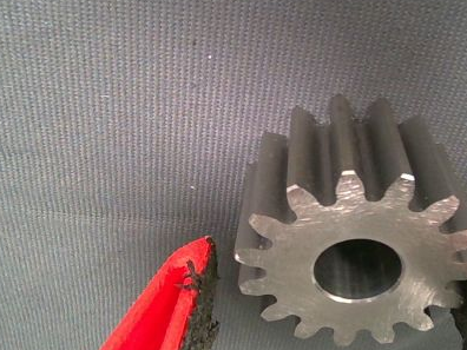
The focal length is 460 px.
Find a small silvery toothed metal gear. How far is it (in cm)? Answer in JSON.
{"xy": [359, 233], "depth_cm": 7.1}
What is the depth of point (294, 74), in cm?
8.2
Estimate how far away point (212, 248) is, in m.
0.08
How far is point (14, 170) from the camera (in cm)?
9.3
